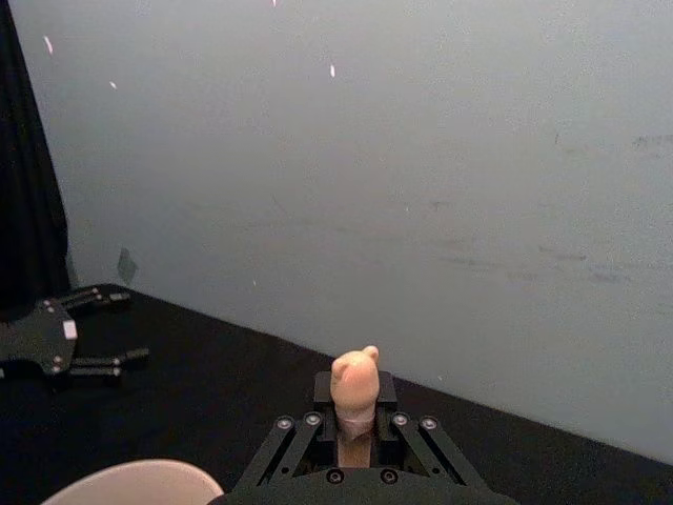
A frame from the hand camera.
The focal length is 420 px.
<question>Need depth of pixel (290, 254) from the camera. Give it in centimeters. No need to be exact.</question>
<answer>56cm.</answer>
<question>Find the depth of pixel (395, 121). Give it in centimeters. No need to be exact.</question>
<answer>44cm.</answer>
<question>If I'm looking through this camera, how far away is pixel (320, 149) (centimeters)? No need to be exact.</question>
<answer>50cm.</answer>
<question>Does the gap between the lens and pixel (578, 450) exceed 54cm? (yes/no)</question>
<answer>No.</answer>
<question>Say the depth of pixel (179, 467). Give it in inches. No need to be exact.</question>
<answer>11in.</answer>
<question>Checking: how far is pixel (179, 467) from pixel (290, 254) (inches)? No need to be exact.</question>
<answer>13in.</answer>
